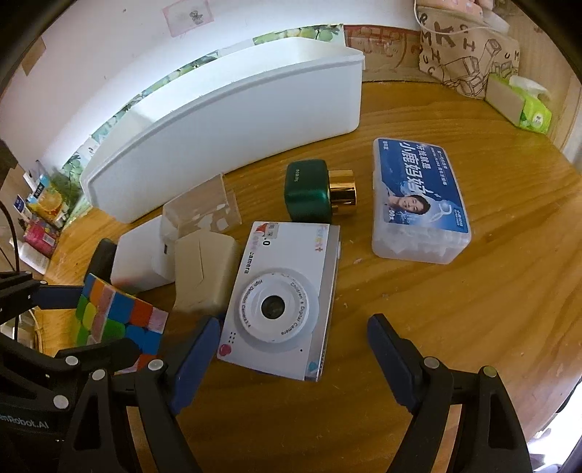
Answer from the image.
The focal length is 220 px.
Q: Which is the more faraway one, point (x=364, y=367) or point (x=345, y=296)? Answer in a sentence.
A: Of point (x=364, y=367) and point (x=345, y=296), the one with the larger depth is point (x=345, y=296).
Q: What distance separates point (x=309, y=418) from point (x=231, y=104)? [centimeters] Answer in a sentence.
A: Point (x=309, y=418) and point (x=231, y=104) sit about 21.8cm from each other.
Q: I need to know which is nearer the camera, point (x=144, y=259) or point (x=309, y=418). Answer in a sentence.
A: In the depth comparison of point (x=144, y=259) and point (x=309, y=418), the closer one is point (x=309, y=418).
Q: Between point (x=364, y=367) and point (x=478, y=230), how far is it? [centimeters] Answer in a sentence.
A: The straight-line distance between point (x=478, y=230) and point (x=364, y=367) is 13.0cm.
